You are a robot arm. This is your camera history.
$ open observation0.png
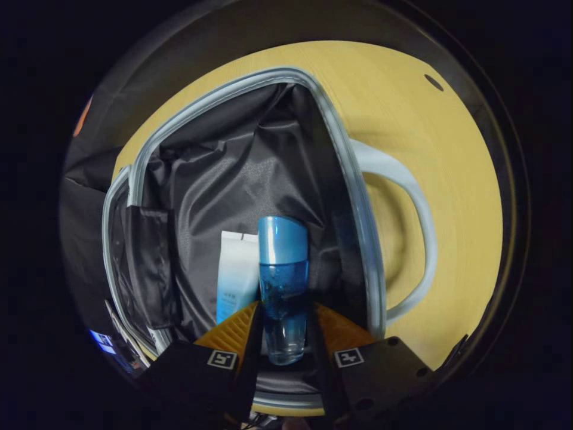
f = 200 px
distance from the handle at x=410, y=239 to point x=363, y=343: 189 mm
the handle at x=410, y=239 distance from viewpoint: 211 mm
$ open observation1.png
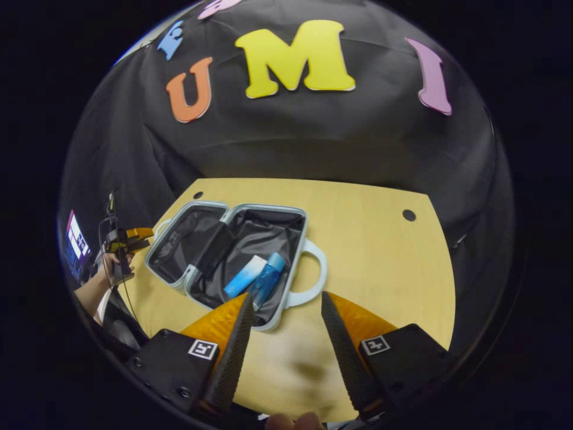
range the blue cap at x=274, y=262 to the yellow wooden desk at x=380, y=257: 277 mm
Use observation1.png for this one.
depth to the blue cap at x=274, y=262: 418 mm
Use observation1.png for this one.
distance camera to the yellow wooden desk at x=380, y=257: 462 mm
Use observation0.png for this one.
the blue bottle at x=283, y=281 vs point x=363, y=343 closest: point x=363, y=343
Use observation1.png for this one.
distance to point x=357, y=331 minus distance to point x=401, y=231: -430 mm
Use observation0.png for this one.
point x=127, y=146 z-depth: 419 mm
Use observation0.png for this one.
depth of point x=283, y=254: 127 mm
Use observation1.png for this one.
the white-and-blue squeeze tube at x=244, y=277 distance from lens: 412 mm
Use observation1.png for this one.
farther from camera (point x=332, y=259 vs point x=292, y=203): point x=292, y=203
